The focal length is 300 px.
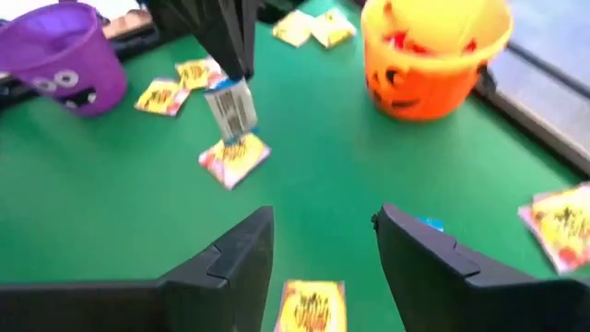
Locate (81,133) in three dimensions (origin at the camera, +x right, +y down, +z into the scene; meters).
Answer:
(-0.377, -0.057, 0.511)

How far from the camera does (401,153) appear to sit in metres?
0.429

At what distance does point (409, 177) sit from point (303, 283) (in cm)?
19.9

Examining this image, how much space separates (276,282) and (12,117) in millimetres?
591

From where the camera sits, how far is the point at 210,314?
0.047 metres

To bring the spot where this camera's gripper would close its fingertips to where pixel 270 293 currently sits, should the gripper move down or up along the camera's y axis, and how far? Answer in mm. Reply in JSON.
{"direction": "down", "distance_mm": 129}

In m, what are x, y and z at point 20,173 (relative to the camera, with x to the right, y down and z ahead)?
(-0.449, 0.012, 0.475)

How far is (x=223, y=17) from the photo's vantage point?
0.178 m

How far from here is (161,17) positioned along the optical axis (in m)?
0.596

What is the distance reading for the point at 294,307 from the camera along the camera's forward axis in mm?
329

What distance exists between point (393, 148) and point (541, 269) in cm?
22.1

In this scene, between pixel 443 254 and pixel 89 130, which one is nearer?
pixel 443 254

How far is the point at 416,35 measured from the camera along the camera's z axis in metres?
0.465

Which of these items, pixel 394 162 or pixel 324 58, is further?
pixel 324 58

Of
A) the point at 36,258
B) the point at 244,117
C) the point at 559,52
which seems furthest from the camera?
the point at 559,52

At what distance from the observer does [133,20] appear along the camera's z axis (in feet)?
2.253

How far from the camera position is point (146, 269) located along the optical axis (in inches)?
14.65

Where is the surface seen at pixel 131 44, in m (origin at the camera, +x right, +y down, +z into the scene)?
(-0.344, -0.247, 0.604)

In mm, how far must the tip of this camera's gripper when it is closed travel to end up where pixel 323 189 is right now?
303

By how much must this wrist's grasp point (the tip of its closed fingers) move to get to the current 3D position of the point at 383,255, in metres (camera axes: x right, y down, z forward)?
(0.016, 0.010, -0.014)

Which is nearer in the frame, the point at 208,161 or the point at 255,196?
the point at 255,196

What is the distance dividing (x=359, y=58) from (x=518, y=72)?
1590 millimetres

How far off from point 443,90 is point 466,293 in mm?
374

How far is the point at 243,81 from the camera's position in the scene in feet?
0.635

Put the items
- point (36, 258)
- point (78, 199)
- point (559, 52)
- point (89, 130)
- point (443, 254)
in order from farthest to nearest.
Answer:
point (559, 52) → point (89, 130) → point (78, 199) → point (36, 258) → point (443, 254)

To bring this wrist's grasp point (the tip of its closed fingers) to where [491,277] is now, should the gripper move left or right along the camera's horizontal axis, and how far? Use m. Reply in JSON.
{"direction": "right", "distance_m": 0.027}

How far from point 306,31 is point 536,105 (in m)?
1.504
